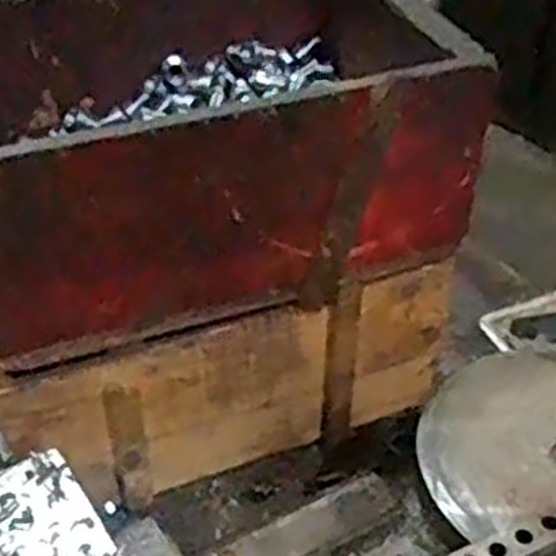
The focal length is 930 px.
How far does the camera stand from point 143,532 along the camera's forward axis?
1.766ft

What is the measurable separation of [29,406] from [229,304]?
151mm

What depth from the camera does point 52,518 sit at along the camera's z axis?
47.1 centimetres

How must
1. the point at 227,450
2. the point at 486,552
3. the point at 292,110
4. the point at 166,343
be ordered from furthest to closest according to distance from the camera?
the point at 227,450 > the point at 166,343 > the point at 292,110 > the point at 486,552

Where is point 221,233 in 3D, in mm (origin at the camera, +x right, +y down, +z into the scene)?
(-36, -28, 592)

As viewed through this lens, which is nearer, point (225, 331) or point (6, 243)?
point (6, 243)

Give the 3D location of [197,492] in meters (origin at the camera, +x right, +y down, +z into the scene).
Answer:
(-0.065, 0.173, 0.737)

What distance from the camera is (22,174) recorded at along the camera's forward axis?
514mm

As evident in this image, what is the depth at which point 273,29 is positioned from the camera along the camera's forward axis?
0.78m

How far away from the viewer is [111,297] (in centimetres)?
59.3

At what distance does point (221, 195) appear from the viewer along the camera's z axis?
0.57m

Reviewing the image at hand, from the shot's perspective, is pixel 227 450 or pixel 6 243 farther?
pixel 227 450

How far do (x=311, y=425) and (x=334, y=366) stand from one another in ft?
0.23

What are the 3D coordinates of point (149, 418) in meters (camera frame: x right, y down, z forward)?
(-0.092, 0.101, 0.660)

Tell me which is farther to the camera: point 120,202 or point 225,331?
point 225,331

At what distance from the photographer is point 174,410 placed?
665 mm

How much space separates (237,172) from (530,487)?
25.6 cm

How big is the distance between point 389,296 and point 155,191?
210 mm

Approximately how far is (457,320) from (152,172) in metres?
0.45

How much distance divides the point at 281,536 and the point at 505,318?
359 millimetres

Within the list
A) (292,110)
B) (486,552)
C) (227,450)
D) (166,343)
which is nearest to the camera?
(486,552)

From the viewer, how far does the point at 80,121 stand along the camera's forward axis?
74.2 centimetres

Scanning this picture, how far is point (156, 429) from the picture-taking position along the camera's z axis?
669 millimetres
